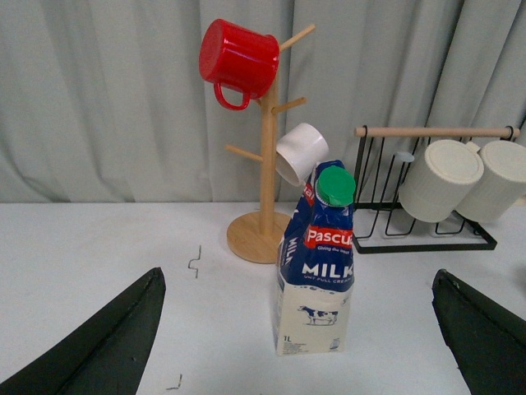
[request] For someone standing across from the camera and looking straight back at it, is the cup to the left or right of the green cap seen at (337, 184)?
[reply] right
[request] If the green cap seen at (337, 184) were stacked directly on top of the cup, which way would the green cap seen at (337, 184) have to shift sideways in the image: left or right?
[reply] left
